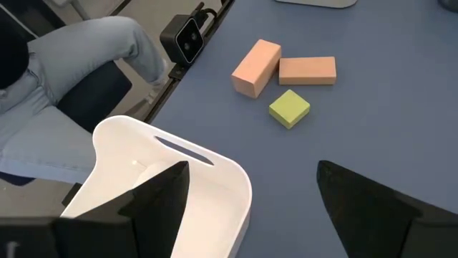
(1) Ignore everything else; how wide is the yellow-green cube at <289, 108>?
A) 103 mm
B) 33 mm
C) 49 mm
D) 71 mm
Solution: B
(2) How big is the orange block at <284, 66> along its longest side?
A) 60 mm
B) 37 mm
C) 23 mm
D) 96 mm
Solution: A
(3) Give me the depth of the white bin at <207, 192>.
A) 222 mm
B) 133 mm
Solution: A
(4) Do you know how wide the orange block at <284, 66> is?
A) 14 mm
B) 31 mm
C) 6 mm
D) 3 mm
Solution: B
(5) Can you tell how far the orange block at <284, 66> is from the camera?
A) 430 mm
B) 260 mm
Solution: B
